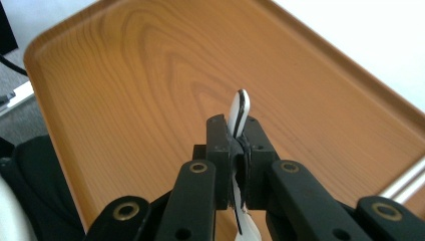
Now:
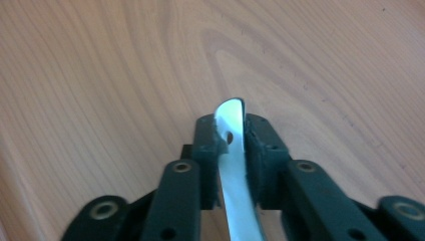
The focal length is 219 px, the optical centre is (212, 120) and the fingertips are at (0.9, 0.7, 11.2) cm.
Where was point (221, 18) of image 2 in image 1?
[201, 74]
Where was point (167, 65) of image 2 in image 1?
[171, 103]
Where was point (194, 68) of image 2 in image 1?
[187, 104]
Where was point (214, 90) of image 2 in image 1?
[198, 116]
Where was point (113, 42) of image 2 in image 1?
[140, 92]
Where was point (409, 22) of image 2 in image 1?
[311, 71]
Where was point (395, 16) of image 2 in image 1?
[303, 68]
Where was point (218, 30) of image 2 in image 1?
[200, 81]
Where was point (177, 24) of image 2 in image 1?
[176, 79]
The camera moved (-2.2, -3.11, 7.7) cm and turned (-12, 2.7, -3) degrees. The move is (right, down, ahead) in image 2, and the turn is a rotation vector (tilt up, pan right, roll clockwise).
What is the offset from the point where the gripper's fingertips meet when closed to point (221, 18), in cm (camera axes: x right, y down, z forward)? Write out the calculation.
Same point in image 1: (201, 74)
Lens distortion: small
Corrected for the turn = (201, 74) rotated by (12, -2.7, 3) degrees = (193, 22)
Parallax in x = 193 - 221 = -28 px
Pixels from centre = 193 - 212 = -19 px
Depth = (focal length * move right - pixels from centre * move ahead) / parallax = (219 * (-2.2) - (-19) * 7.7) / (-28) = (-481.8 - (-146.3)) / (-28) = -335.5 / (-28) = 12.0 cm
Right of the camera = (x - centre x) * depth / focal length = (221 - 212) * 12.0 / 219 = 0.5 cm
Down from the camera = (y - centre y) * depth / focal length = (18 - 120) * 12.0 / 219 = -5.6 cm
From the fingertips = (right, down, depth) - fingertips = (0.5, -5.6, 12.0) - (0.9, 0.7, 11.2) = (-0.4, -6.3, 0.8) cm
Between the fingers? no
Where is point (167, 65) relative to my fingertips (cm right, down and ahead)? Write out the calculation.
Same point in image 1: (171, 103)
Lens distortion: small
Corrected for the turn = (171, 103) rotated by (12, -2.7, 3) degrees = (161, 52)
Parallax in y = 52 - 65 = -13 px
Pixels from centre = 52 - 120 = -68 px
Depth = (focal length * move down - pixels from centre * move ahead) / parallax = (219 * (-3.11) - (-68) * 7.7) / (-13) = (-681.09 - (-523.6)) / (-13) = -157.49 / (-13) = 12.1 cm
Right of the camera = (x - centre x) * depth / focal length = (167 - 212) * 12.1 / 219 = -2.5 cm
Down from the camera = (y - centre y) * depth / focal length = (65 - 120) * 12.1 / 219 = -3.0 cm
From the fingertips = (right, down, depth) - fingertips = (-2.5, -3.0, 12.1) - (0.9, 0.7, 11.2) = (-3.4, -3.7, 0.9) cm
Between the fingers? no
